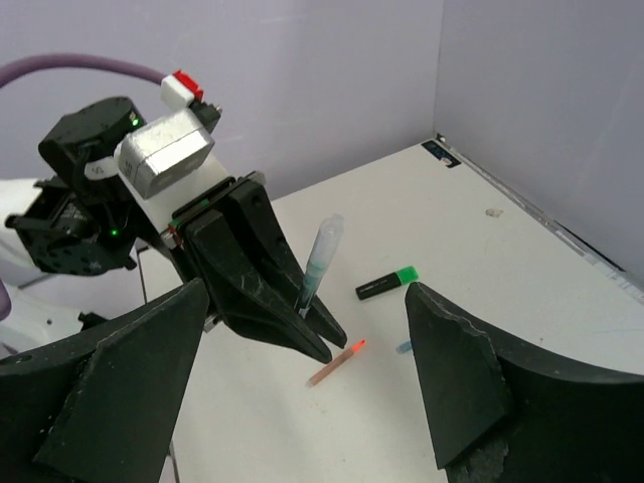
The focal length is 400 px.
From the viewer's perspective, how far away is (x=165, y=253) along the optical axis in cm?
29.2

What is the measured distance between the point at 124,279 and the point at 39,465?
2.482 feet

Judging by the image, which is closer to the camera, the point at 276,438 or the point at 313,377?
the point at 276,438

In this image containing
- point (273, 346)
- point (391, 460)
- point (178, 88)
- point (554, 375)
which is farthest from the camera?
point (273, 346)

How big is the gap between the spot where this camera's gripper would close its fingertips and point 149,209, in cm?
13.0

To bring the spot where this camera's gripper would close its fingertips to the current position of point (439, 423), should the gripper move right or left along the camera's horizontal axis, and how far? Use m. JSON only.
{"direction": "right", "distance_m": 0.039}

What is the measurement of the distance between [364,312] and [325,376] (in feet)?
0.40

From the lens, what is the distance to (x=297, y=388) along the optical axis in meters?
0.57

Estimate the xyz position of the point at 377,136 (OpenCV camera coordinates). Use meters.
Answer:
(0.128, -0.255, 0.906)

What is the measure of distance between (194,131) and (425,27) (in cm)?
73.5

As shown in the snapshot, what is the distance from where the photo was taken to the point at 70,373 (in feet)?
0.23

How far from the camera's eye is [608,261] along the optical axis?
66.0cm

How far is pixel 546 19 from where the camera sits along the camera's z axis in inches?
23.27

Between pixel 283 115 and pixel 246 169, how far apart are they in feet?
0.45

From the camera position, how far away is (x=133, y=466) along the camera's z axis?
9.3 centimetres

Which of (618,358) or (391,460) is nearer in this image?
(391,460)

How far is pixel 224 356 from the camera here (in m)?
0.61

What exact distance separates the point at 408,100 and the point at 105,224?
0.74m

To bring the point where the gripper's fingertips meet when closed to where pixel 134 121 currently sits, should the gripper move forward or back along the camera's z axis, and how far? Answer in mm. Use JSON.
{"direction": "forward", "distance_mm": 117}

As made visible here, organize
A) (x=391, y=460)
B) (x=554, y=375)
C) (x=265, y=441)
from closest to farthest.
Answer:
(x=554, y=375), (x=391, y=460), (x=265, y=441)

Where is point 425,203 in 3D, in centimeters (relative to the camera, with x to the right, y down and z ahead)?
(20.4, -8.6, 78.3)

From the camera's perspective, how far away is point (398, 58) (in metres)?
0.80

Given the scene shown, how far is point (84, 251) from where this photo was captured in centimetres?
30.7

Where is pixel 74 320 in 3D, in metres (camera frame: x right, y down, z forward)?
(-0.312, 0.092, 0.493)

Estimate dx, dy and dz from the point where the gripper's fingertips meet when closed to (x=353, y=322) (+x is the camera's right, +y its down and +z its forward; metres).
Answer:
(0.056, 0.103, 0.476)

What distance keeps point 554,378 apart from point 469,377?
28mm

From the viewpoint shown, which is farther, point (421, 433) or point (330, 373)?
point (330, 373)
